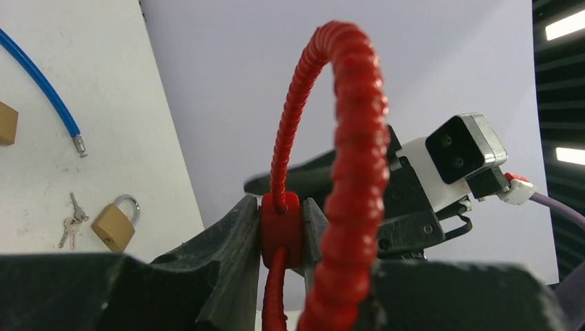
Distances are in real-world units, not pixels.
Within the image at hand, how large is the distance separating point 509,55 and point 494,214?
423mm

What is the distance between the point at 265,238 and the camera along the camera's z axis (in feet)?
0.39

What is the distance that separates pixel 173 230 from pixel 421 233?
0.58 metres

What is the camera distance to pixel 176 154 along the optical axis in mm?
739

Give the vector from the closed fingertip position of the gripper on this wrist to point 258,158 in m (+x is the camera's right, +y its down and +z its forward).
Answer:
(-0.084, -0.047, 0.667)

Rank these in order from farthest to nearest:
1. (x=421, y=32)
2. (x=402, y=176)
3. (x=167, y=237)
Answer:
(x=421, y=32), (x=167, y=237), (x=402, y=176)

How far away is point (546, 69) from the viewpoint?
7.507ft

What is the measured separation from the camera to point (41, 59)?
429mm

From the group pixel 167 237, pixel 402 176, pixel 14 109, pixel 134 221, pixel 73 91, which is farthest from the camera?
pixel 167 237

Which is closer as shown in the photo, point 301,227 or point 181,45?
point 301,227

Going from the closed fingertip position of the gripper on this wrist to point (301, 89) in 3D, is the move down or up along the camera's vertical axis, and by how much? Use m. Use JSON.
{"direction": "up", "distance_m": 0.038}

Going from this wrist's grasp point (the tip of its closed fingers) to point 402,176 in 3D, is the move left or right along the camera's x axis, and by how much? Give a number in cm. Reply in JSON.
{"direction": "right", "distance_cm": 8.9}

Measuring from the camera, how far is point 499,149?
0.20 m

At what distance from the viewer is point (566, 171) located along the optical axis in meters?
2.27

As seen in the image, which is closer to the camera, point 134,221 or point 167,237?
point 134,221

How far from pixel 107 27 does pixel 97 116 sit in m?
0.21

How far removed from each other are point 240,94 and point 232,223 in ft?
2.41

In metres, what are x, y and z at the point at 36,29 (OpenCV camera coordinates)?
(-0.372, -0.204, 0.432)

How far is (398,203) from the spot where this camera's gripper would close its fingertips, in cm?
11.1

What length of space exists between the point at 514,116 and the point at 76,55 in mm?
995

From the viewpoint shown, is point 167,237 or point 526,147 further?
point 526,147

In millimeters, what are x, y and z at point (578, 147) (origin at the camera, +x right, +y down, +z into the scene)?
(2076, -153, 2131)

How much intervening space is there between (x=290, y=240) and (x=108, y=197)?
0.48 m

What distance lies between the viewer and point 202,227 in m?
0.78

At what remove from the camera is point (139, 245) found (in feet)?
1.76

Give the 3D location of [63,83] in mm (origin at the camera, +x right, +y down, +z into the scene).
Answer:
(-351, -132, 455)

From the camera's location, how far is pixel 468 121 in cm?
20.8
